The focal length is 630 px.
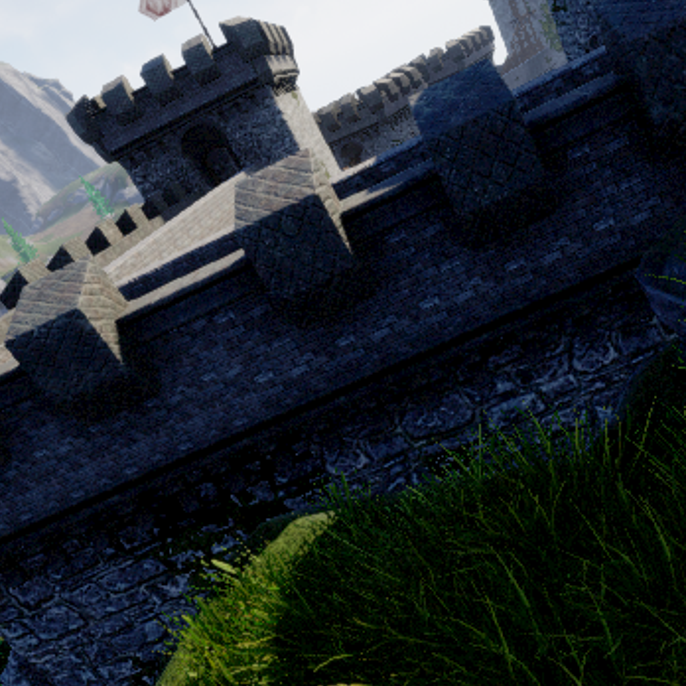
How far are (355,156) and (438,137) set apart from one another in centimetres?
5935

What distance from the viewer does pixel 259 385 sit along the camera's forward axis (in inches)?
431

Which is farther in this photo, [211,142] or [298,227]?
[211,142]

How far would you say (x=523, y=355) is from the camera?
10.8 metres

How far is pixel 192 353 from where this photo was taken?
10.8 metres

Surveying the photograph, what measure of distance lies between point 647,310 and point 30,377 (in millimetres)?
10311

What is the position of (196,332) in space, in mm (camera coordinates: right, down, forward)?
(-2256, -177, 10647)

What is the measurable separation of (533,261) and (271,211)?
4.04 m

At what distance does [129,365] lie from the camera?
34.6 ft

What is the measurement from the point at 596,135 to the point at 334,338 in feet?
16.8

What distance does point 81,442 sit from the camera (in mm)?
11700

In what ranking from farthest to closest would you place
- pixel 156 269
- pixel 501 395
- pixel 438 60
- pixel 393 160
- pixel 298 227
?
pixel 438 60
pixel 156 269
pixel 393 160
pixel 501 395
pixel 298 227

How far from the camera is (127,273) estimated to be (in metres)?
20.1

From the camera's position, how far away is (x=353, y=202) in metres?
9.87

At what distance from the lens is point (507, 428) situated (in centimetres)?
1149

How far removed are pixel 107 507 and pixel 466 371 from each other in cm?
698

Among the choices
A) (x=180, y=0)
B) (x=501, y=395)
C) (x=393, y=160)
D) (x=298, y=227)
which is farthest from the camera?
(x=180, y=0)

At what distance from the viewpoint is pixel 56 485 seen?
12.1 m

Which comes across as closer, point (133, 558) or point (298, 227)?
point (298, 227)

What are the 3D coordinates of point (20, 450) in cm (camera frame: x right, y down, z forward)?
(-537, 184, 1187)

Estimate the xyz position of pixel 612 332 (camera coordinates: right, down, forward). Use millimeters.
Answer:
(4763, -199, 10510)

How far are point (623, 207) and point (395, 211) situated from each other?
352cm

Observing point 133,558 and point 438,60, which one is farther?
point 438,60
